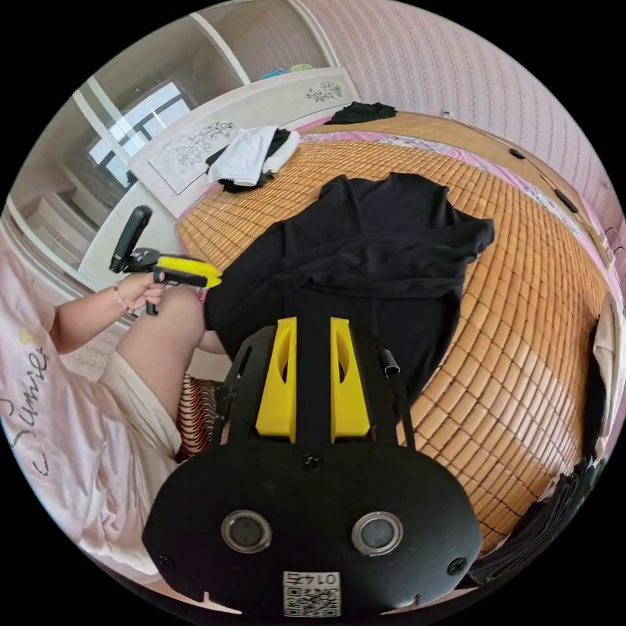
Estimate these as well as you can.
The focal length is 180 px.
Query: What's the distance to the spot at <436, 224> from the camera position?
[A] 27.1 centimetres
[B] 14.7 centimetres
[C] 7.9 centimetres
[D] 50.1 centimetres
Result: A
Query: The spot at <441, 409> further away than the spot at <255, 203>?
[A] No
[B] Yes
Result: A
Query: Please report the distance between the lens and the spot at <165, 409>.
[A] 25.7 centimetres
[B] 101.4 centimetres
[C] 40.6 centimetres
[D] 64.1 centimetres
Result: A
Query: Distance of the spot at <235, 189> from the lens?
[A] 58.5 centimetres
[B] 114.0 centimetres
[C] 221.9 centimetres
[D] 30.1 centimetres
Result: A
